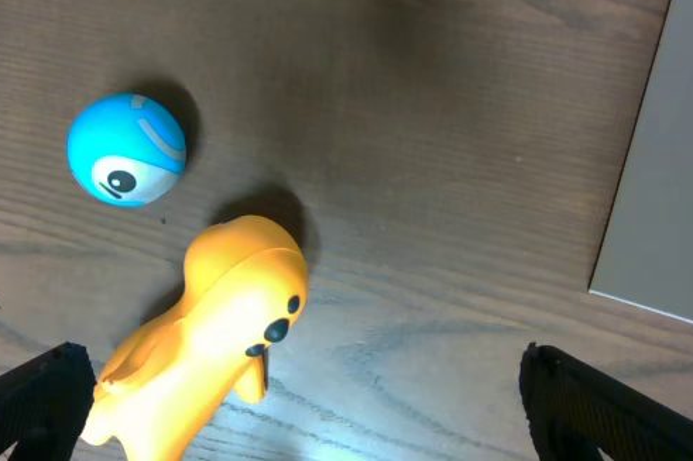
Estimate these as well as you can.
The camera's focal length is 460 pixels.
A gripper heading camera-right to come level with the blue ball toy at <126, 138> halts here. Which error is this, stopped short or overshot?
overshot

Which side of the photo is the yellow duck-like toy at <189, 357> on, right or left?
left

